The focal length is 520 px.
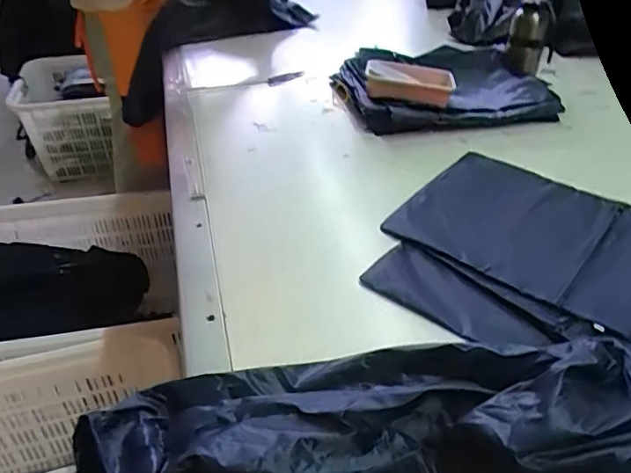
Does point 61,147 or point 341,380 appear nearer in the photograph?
point 341,380

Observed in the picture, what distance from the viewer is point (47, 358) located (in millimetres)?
1095

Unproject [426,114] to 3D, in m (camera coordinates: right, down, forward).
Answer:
(0.206, -0.226, 0.970)

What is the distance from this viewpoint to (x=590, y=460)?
1.263ft

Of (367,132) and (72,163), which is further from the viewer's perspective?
(72,163)

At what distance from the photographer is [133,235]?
159.8 centimetres

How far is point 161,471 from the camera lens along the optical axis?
43.2cm

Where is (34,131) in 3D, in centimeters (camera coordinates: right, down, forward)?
(-105.0, -39.3, 195.7)

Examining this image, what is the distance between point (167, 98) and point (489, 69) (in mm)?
725

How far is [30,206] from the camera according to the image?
1.474 meters

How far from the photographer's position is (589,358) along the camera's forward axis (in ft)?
1.454

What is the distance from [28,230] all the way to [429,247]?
125.8 centimetres

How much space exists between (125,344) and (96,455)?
2.373 ft

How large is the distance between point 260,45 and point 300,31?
0.135m

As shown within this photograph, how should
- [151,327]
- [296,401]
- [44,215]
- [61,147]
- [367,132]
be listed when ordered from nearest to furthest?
[296,401]
[367,132]
[151,327]
[44,215]
[61,147]

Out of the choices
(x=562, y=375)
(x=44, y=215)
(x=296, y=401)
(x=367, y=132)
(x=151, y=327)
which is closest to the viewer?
(x=562, y=375)

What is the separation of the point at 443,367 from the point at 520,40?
2.982 feet

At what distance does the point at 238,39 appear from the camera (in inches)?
58.22

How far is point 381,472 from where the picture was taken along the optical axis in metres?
0.429

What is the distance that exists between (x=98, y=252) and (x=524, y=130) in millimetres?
1234

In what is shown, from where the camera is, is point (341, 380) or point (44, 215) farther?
point (44, 215)

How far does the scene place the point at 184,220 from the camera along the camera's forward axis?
2.805 ft

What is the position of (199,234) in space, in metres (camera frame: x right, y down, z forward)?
(-0.192, -0.004, 0.863)
